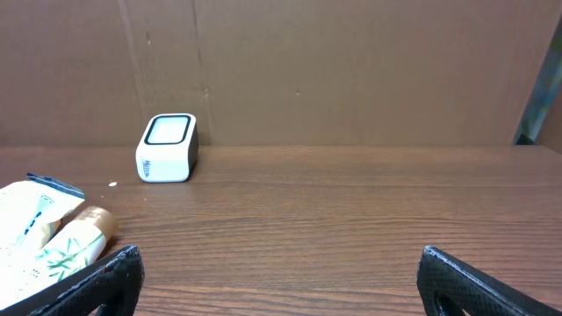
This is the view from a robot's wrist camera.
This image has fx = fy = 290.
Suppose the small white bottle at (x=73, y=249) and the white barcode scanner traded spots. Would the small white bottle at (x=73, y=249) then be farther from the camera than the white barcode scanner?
yes
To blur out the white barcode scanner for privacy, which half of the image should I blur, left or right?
left
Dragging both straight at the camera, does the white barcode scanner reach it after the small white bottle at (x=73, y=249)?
yes
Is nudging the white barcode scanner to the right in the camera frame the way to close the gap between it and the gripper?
yes
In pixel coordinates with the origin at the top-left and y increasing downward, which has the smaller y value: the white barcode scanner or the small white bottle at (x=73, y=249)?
the white barcode scanner
